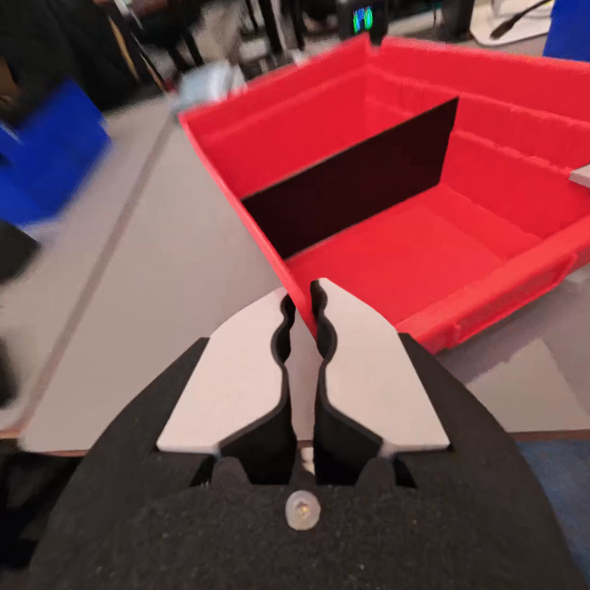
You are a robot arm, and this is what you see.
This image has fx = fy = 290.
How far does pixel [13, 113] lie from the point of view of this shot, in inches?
approximately 26 inches

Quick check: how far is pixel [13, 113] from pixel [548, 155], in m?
approximately 0.94 metres

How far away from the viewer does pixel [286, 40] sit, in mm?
approximately 2342 millimetres

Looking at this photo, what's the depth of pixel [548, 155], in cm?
approximately 19 centimetres

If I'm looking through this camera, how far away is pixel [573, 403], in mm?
approximately 164 millimetres

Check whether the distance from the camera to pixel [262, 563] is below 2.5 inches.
yes

